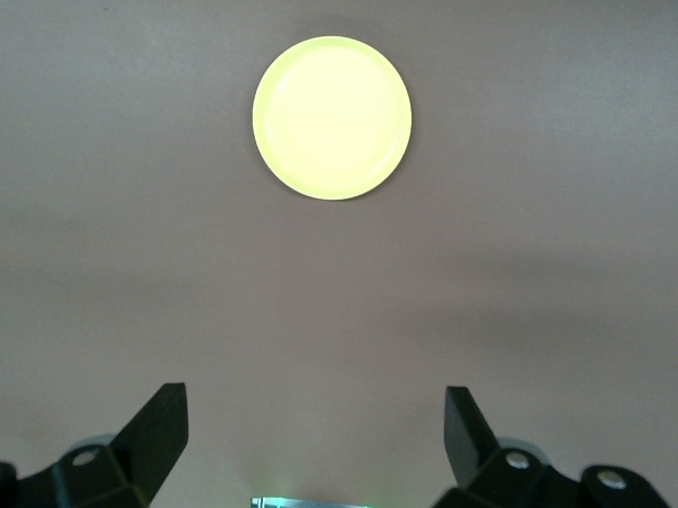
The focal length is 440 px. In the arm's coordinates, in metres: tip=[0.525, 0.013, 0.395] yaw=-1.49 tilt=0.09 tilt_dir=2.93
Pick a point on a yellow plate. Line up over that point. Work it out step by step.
Yellow plate: pixel (332, 116)
Going straight down, the gripper lands at: (346, 222)
Gap right in the picture ~ -0.015 m
Gap up in the picture ~ 0.130 m
Picture right, in the arm's axes = (cos(yaw), sin(yaw)) = (cos(-1.49), sin(-1.49)) = (0.081, -0.997)
Picture up, in the arm's axes = (-sin(yaw), cos(yaw)) = (0.997, 0.081)
Move = gap right * picture right + gap up * picture up = -0.015 * (0.081, -0.997) + 0.130 * (0.997, 0.081) = (0.128, 0.025) m
Goal = tip + move = (0.525, 0.013) + (0.128, 0.025) = (0.653, 0.038) m
Length of the move = sqrt(0.128**2 + 0.025**2) = 0.130 m
Lined up already (within 0.02 m)? 0.130 >= 0.02, so no
